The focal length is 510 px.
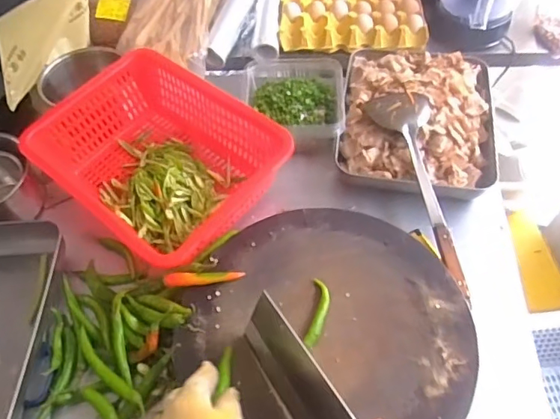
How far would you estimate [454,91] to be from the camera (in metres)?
0.816

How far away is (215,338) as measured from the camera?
597 mm

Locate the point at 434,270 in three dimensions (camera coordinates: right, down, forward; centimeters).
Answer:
(19.4, 7.6, 63.5)

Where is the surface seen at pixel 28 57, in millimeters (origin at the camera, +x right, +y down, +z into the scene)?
(-400, -242, 807)

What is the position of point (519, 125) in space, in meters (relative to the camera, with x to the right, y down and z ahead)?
(0.689, -0.242, 1.453)

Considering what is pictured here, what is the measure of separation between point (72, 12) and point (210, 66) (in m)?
0.278

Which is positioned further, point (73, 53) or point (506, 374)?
point (73, 53)

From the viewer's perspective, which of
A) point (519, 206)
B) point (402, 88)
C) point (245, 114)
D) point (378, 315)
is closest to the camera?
point (378, 315)

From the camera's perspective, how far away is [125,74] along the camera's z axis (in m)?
0.817

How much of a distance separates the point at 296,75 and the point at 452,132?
277mm

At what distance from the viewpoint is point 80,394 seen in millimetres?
611

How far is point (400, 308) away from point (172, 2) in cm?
81.2

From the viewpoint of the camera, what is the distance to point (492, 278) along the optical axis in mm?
709

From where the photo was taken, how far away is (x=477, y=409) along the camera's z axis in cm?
66.6

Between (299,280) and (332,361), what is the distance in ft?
0.373

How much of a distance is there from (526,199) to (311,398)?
47.65 inches

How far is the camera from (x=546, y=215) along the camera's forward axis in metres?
1.456

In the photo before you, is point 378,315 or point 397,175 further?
point 397,175

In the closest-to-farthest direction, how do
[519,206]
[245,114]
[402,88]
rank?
1. [245,114]
2. [402,88]
3. [519,206]

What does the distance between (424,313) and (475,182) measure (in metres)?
0.248

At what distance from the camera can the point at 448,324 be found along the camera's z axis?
0.593m

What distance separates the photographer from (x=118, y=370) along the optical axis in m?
0.612

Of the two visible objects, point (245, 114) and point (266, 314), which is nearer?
point (266, 314)
